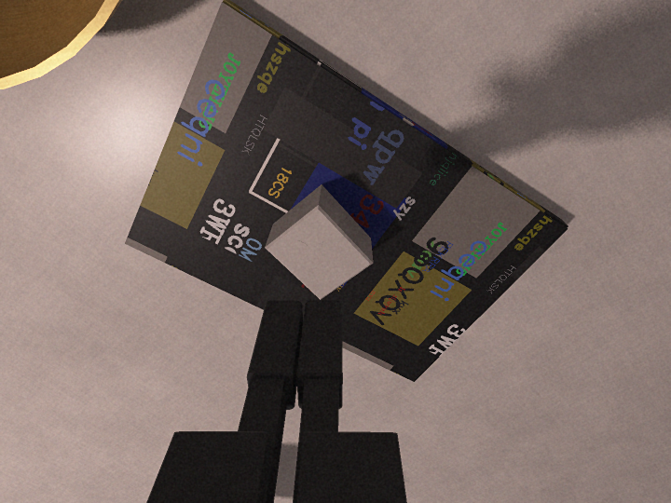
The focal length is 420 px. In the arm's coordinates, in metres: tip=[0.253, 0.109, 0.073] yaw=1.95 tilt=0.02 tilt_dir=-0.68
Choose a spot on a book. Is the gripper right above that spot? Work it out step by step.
Book: pixel (371, 162)
Where the gripper would land: (318, 222)
Offset right in the image ≈ 0.022 m
Offset up in the image ≈ 0.017 m
Image right, in the arm's axes = (cos(yaw), sin(yaw)) = (cos(1.95), sin(1.95)) = (-0.370, 0.929)
Image up, in the arm's axes = (-sin(yaw), cos(yaw)) = (-0.929, -0.370)
Move = offset right × image right + offset up × image up = 0.022 × (-0.370, 0.929) + 0.017 × (-0.929, -0.370) = (-0.024, 0.014) m
New position = tip + move = (0.253, 0.109) + (-0.024, 0.014) = (0.229, 0.123) m
Length of the move = √((-0.024)² + 0.014²) = 0.028 m
Lined up (within 0.02 m)? 0.028 ≥ 0.02, so no
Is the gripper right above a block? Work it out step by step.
Block: pixel (320, 243)
Where the gripper would land: (318, 222)
Offset right in the image ≈ 0.000 m
Offset up in the image ≈ -0.010 m
Image right, in the arm's axes = (cos(yaw), sin(yaw)) = (cos(1.95), sin(1.95)) = (-0.370, 0.929)
Image up, in the arm's axes = (-sin(yaw), cos(yaw)) = (-0.929, -0.370)
Move = offset right × image right + offset up × image up = 0.000 × (-0.370, 0.929) + (-0.010) × (-0.929, -0.370) = (0.009, 0.004) m
New position = tip + move = (0.253, 0.109) + (0.009, 0.004) = (0.262, 0.113) m
Length of the move = √(0.009² + 0.004²) = 0.010 m
Lined up (within 0.02 m)? 0.010 < 0.02, so yes
